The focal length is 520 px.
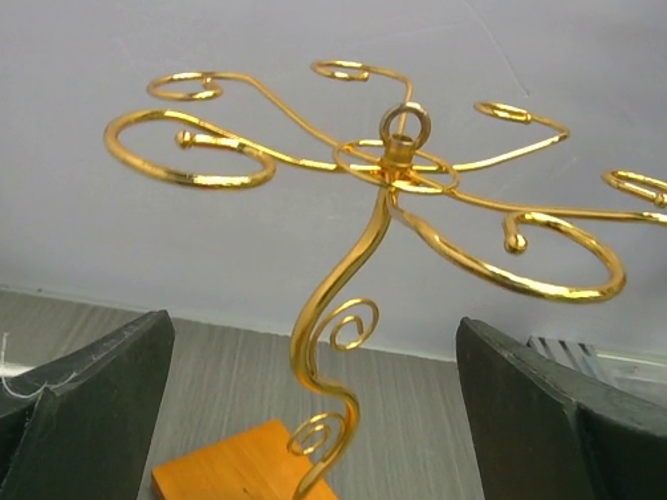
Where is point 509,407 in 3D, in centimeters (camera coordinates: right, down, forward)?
(3.7, 3.3, 10.8)

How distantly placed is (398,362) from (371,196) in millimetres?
195

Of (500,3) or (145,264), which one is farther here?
(145,264)

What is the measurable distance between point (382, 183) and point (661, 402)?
0.61m

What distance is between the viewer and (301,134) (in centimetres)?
55.3

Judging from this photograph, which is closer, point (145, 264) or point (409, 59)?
point (409, 59)

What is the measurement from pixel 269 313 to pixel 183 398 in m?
0.19

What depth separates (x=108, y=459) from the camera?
0.336 feet

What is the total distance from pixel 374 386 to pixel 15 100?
0.48 metres

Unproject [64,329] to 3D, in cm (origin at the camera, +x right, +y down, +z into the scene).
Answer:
(-28.4, 8.4, 53.6)

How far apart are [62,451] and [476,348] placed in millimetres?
95

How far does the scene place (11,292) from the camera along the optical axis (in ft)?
1.86

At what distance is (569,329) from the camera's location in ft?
2.30

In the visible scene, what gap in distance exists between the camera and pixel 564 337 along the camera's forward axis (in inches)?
27.81

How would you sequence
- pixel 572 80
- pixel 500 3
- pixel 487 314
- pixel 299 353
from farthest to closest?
pixel 487 314 > pixel 572 80 > pixel 500 3 > pixel 299 353

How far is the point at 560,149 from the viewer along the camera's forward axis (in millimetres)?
573

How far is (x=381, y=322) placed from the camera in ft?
2.22

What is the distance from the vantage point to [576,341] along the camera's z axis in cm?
71.2

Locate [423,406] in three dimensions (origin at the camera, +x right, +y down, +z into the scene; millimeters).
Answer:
(97, 168, 553)

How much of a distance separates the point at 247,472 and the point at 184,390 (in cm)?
12.3

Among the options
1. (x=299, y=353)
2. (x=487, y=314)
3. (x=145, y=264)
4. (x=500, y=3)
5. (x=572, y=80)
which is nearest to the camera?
(x=299, y=353)

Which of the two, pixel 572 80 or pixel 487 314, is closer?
pixel 572 80

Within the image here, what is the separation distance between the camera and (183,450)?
44.4 cm
